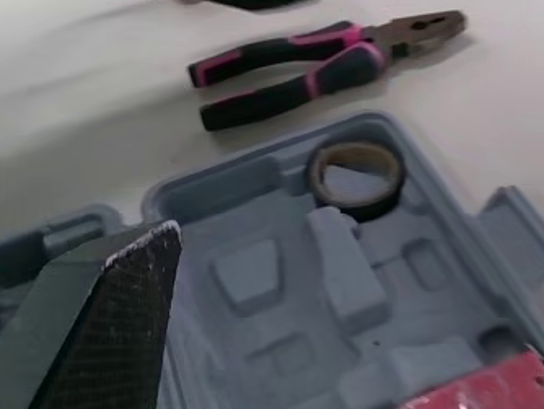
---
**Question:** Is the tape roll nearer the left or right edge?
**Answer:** Right

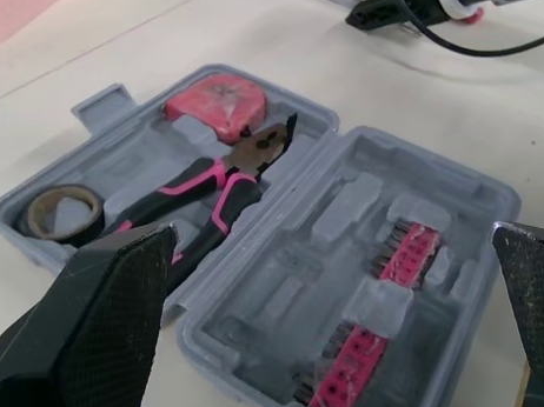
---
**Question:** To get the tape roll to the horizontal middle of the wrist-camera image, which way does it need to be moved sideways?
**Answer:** Right

